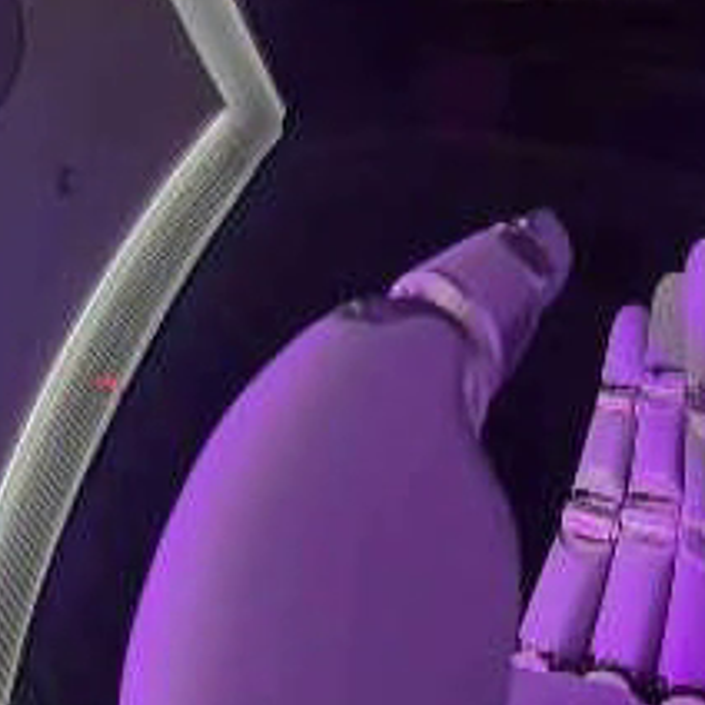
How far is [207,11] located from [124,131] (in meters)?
0.324

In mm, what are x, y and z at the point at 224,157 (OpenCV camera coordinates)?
(-395, -456, 1326)

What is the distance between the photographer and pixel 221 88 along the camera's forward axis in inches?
49.00

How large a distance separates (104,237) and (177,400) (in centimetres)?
44.5

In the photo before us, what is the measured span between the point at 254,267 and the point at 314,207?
193 millimetres

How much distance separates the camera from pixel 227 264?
124.5 cm

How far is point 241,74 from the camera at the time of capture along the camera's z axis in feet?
4.067

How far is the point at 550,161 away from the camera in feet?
2.837

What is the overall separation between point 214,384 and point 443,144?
2.298ft

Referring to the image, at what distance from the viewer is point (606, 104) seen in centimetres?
84.9

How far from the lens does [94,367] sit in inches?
45.93

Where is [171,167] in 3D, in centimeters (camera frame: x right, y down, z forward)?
(-53.8, -42.1, 127.6)

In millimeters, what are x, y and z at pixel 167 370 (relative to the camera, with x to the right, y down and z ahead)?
(-492, 31, 1192)

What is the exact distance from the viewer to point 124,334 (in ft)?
4.000

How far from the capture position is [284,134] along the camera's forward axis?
138.2cm

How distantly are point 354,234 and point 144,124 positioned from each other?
66.0 centimetres

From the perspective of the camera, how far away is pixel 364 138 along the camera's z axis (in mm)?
1184
